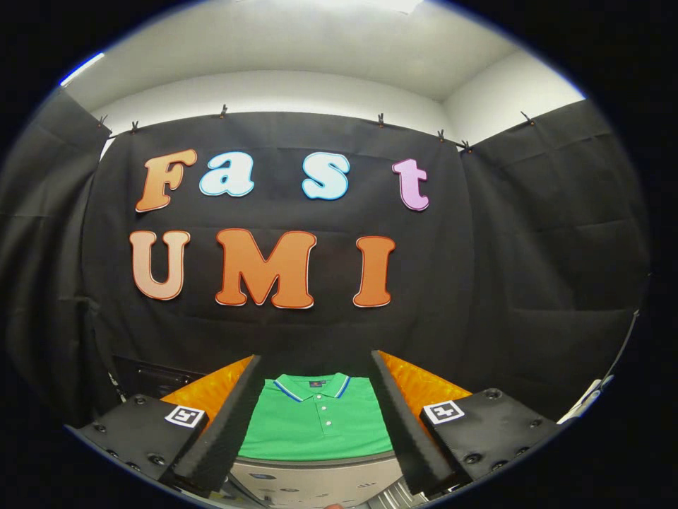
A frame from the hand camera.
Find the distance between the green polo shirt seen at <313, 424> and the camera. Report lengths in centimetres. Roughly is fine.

approx. 36 centimetres

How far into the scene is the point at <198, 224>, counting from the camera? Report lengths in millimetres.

approx. 768 millimetres

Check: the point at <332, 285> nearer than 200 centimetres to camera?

yes

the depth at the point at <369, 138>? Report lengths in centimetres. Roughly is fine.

approx. 100 centimetres

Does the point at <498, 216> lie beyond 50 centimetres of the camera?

yes

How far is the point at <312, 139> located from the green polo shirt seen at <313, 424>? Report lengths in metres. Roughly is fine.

approx. 1.18 metres

